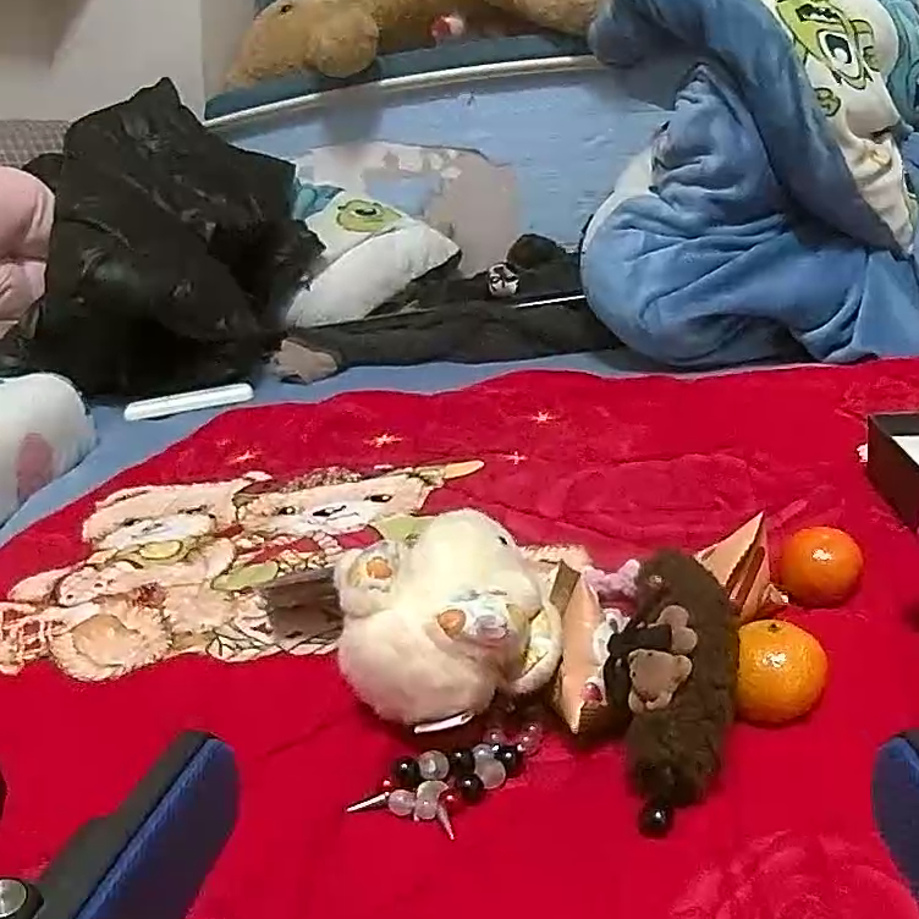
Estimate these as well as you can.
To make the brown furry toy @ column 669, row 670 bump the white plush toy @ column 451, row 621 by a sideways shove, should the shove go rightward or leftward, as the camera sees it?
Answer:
leftward
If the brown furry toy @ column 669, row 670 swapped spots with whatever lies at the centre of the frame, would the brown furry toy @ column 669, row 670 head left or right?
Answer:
left
